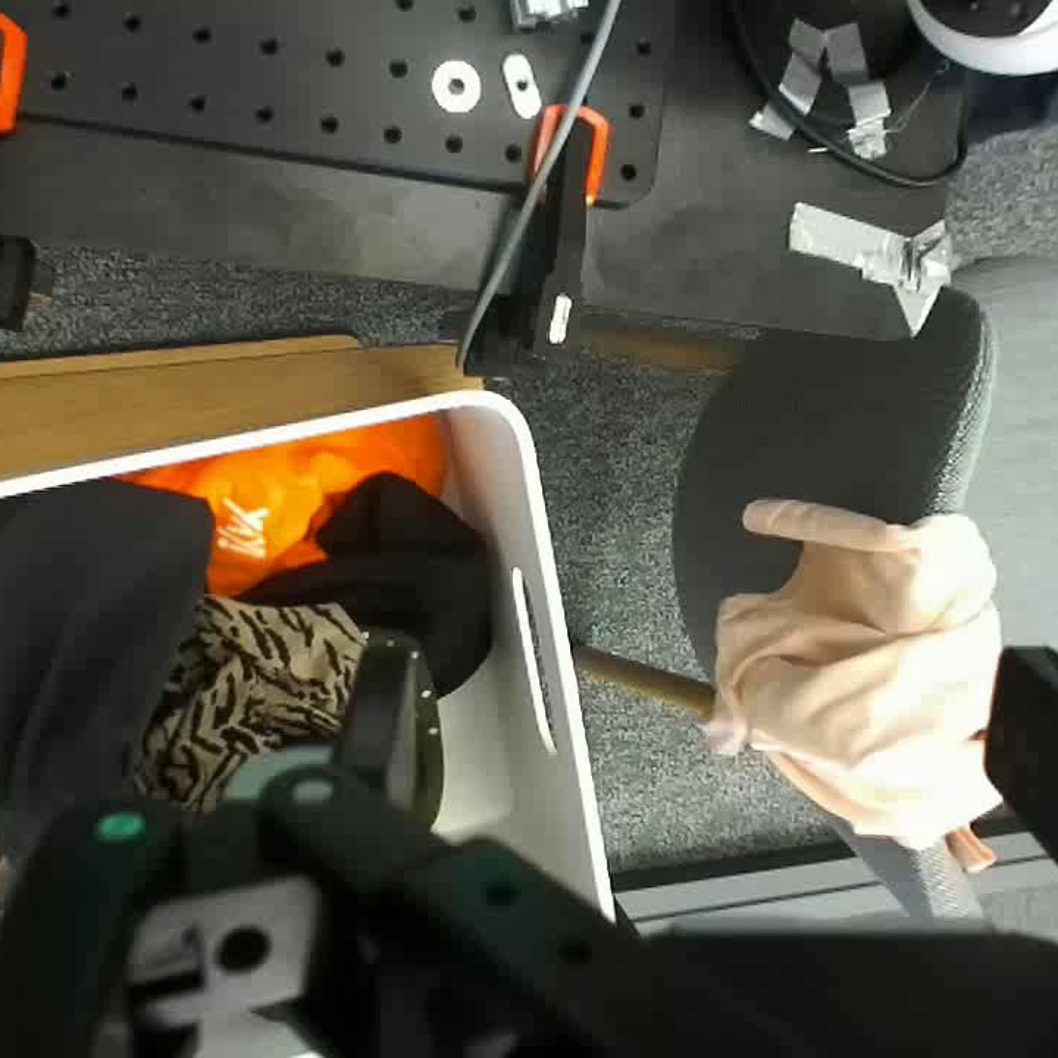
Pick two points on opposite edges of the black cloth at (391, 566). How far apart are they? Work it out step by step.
True size: about 7.5 cm
Opposite edges: (364, 626), (427, 493)
Size in pixels = sqrt((427 - 364)^2 + (626 - 493)^2) = 147 px
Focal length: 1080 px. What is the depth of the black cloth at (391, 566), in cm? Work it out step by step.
Distance = focal length * true size / size in pixels = 1080 * 7.5 / 147 = 55.1 cm
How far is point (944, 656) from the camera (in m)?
0.524
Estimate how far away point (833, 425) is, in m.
0.673
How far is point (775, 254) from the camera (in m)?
0.491
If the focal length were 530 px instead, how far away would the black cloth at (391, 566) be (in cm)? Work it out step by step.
Distance = focal length * true size / size in pixels = 530 * 7.5 / 147 = 27.0 cm
